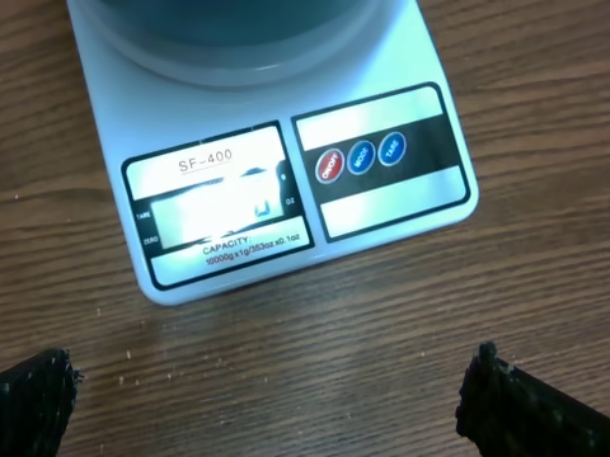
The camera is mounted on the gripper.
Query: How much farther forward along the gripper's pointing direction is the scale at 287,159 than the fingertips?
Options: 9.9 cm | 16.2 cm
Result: 9.9 cm
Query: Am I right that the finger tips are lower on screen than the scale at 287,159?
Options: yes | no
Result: yes
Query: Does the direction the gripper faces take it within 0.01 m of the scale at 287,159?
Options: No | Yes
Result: No
